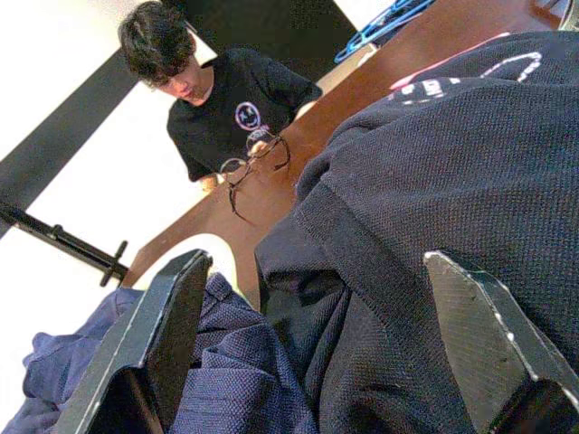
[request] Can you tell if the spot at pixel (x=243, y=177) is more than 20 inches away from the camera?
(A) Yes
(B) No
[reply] (A)
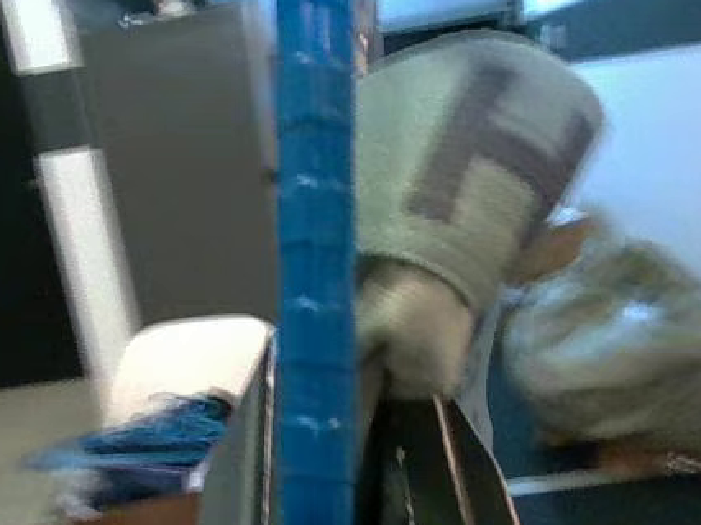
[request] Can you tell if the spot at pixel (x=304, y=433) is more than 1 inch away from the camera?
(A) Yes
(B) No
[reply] (A)
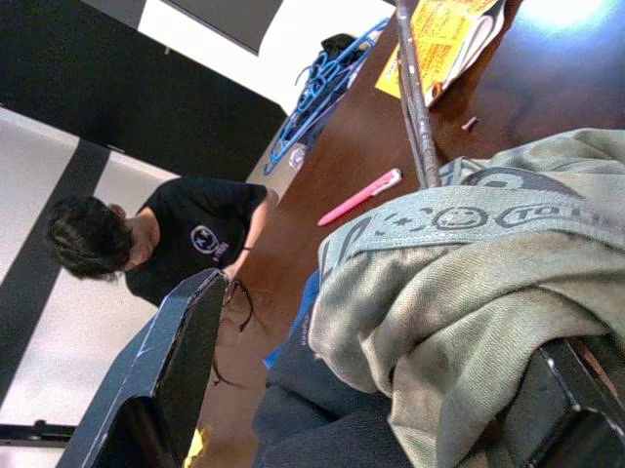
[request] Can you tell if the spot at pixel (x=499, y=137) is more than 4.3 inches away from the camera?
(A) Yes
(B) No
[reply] (A)
